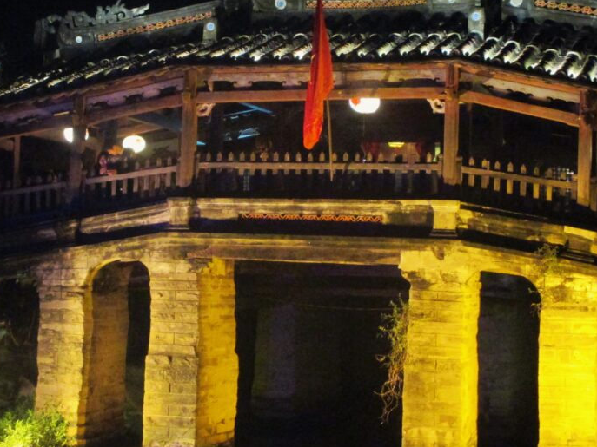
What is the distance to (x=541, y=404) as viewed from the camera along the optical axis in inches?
536

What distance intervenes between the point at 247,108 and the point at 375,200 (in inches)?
249

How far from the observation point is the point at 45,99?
1658 centimetres

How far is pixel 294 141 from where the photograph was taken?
18595mm

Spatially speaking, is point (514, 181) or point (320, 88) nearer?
point (320, 88)

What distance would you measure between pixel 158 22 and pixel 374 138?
16.8 feet

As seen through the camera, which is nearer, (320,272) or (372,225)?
(372,225)

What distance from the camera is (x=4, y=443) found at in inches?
597

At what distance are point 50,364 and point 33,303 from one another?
286 centimetres

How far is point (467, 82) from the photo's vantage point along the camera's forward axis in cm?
1429

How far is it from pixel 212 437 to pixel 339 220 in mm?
4388

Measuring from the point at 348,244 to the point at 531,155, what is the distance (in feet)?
17.7

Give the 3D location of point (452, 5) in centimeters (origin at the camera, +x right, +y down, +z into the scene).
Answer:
(286, -406, 1651)

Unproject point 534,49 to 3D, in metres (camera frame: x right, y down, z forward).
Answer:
(3.88, -2.86, 14.54)

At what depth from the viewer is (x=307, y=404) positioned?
1951 centimetres

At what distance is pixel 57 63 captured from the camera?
1946cm

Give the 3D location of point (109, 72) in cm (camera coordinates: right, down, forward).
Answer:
(-336, -268, 1582)

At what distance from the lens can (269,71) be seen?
47.8 ft

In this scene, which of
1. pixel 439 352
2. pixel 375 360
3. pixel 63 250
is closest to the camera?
pixel 439 352

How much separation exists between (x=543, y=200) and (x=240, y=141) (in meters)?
8.18

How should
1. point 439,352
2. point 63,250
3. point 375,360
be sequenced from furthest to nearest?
1. point 375,360
2. point 63,250
3. point 439,352

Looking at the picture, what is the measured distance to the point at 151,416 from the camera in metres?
15.1

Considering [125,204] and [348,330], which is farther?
[348,330]
